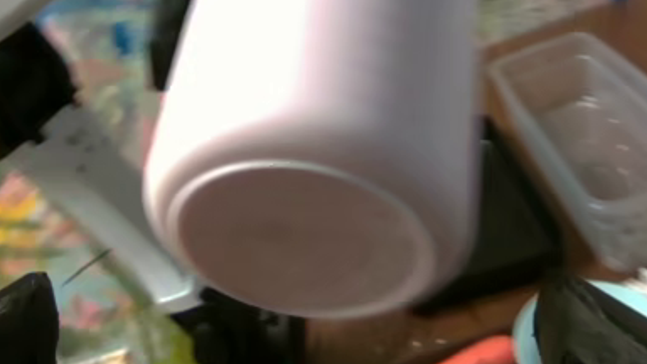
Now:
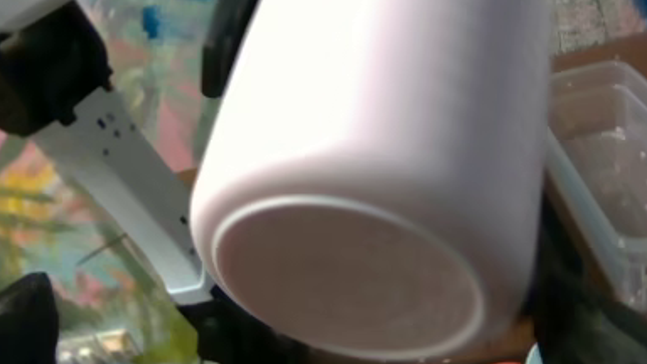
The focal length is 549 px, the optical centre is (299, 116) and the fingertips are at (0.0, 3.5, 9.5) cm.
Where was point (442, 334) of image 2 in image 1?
[393, 283]
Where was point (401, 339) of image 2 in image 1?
[359, 294]
